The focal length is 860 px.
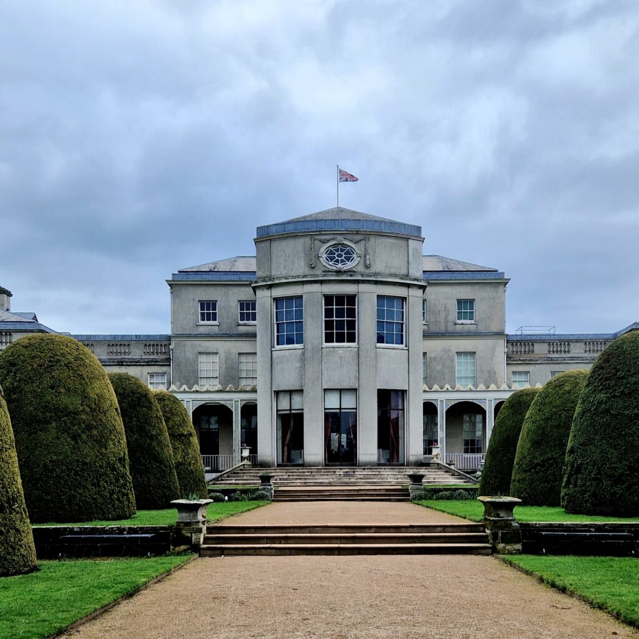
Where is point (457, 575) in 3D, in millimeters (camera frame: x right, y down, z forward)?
(2091, 3884, 13000)

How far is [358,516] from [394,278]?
18.3m

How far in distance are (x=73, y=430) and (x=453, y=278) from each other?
3238 centimetres

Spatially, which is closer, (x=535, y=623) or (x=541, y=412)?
(x=535, y=623)

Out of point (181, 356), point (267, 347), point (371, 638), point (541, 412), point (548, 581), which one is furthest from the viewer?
point (181, 356)

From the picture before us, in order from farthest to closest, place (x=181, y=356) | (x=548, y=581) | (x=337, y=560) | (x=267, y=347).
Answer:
(x=181, y=356)
(x=267, y=347)
(x=337, y=560)
(x=548, y=581)

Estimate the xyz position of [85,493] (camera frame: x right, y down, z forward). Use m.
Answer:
(-4.77, 3.54, 17.41)

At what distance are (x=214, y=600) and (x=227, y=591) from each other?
63 cm

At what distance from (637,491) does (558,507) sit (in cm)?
384

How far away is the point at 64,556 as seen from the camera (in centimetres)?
1461

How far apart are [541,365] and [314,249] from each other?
1687 centimetres

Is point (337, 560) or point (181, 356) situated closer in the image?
point (337, 560)

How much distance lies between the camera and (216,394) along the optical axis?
40.9 m

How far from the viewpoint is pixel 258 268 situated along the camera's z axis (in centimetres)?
3844

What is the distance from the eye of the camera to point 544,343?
47.6 meters

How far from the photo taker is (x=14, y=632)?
885cm

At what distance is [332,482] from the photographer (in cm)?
3284

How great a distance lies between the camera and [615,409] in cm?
1856

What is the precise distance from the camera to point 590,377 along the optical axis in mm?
19609

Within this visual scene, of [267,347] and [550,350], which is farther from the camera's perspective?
[550,350]

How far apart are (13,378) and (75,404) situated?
57.1 inches

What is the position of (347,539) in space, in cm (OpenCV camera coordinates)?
(53, 422, 1641)

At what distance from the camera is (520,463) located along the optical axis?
22.3 metres
